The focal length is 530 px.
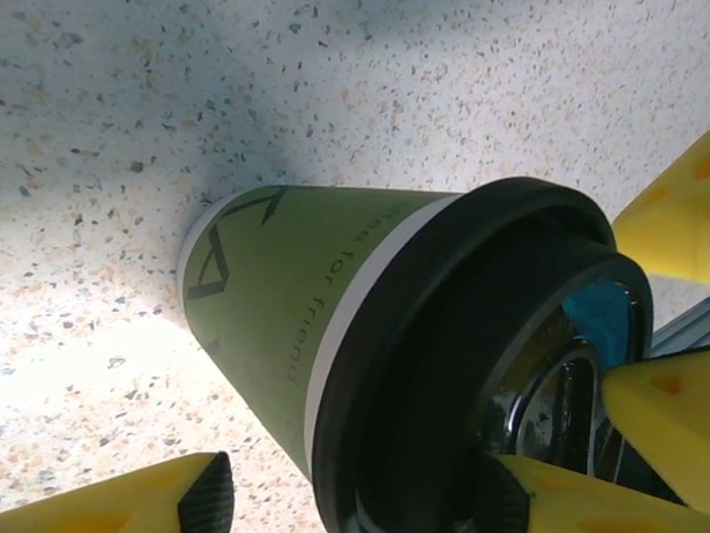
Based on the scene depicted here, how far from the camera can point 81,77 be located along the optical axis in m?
0.14

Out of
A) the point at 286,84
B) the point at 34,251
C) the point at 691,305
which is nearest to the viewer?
the point at 34,251

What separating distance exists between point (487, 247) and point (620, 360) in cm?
4.6

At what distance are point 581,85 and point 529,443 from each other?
9.98 inches

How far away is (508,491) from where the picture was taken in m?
0.08

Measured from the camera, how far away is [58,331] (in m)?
0.15

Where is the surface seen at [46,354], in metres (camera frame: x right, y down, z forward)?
(-0.092, 0.026, 0.153)

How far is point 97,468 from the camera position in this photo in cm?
17.1

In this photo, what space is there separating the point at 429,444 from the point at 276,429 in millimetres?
41

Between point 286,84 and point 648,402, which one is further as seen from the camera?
point 286,84

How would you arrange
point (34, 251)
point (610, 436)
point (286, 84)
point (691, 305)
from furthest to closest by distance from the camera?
1. point (691, 305)
2. point (286, 84)
3. point (34, 251)
4. point (610, 436)

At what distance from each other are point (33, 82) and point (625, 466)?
39.2cm

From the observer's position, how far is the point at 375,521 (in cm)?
9.3

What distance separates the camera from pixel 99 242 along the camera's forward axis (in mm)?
156

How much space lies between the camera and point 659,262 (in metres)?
0.14

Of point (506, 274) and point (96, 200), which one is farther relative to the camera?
point (96, 200)

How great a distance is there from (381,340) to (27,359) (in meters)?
0.12

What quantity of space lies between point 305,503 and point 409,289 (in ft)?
0.61

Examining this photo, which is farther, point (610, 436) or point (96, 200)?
point (96, 200)

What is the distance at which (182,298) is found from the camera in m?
0.17

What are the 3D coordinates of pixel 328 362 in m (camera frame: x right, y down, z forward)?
(-0.005, 0.017, 0.090)

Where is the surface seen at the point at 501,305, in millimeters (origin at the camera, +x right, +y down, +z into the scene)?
(23, 6, 85)

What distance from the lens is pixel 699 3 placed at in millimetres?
355
